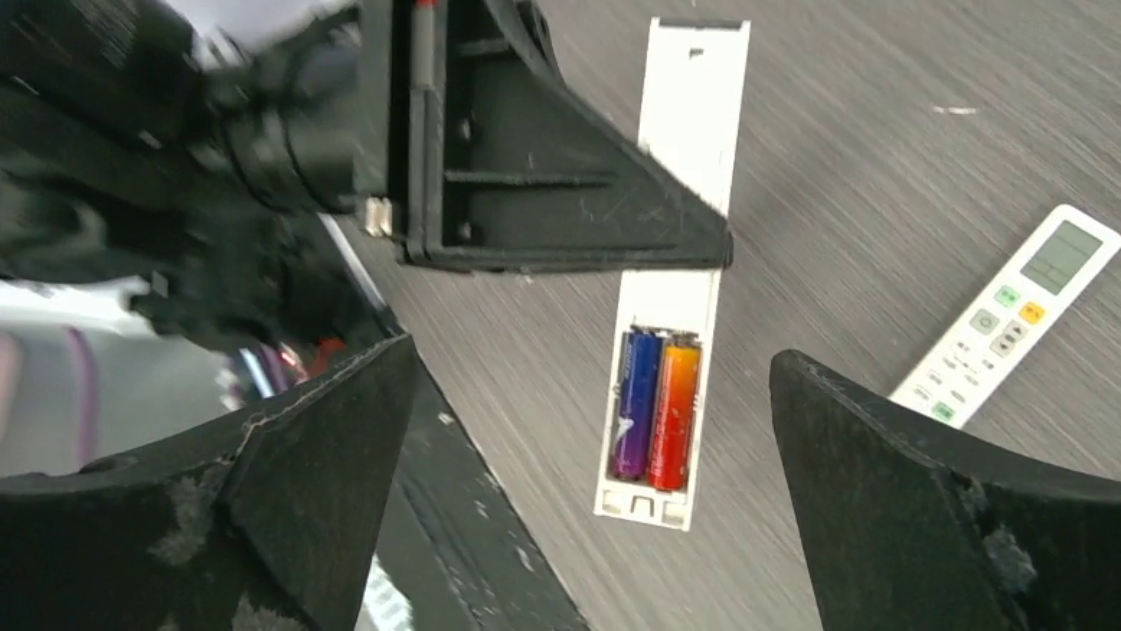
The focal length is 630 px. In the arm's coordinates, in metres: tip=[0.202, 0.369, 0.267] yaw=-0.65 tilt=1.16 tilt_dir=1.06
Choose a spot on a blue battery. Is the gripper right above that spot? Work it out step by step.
Blue battery: pixel (641, 343)
Spot straight below the gripper: (631, 375)
Offset right in the picture ≈ 0.004 m
Offset up in the picture ≈ 0.008 m
Picture right, in the arm's axes = (cos(yaw), sin(yaw)) = (cos(-0.65), sin(-0.65)) = (0.796, -0.605)
Picture up, in the arm's axes = (-sin(yaw), cos(yaw)) = (0.605, 0.796)
Move = offset right × picture right + offset up × picture up = 0.004 × (0.796, -0.605) + 0.008 × (0.605, 0.796) = (0.008, 0.004) m
Goal = tip + move = (0.202, 0.369) + (0.008, 0.004) = (0.210, 0.373) m
Length of the move = √(0.008² + 0.004²) = 0.009 m
Lined up (within 0.02 m)? 0.009 < 0.02, so yes
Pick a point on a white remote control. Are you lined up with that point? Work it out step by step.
White remote control: pixel (1071, 245)
Spot straight below the gripper: (631, 375)
Offset right in the picture ≈ 0.190 m
Offset up in the picture ≈ 0.083 m
Picture right, in the arm's axes = (cos(yaw), sin(yaw)) = (cos(-0.65), sin(-0.65)) = (0.796, -0.605)
Picture up, in the arm's axes = (-sin(yaw), cos(yaw)) = (0.605, 0.796)
Move = offset right × picture right + offset up × picture up = 0.190 × (0.796, -0.605) + 0.083 × (0.605, 0.796) = (0.201, -0.049) m
Goal = tip + move = (0.202, 0.369) + (0.201, -0.049) = (0.403, 0.320) m
Length of the move = √(0.201² + (-0.049)²) = 0.207 m
Lined up (within 0.02 m)? 0.207 ≥ 0.02, so no
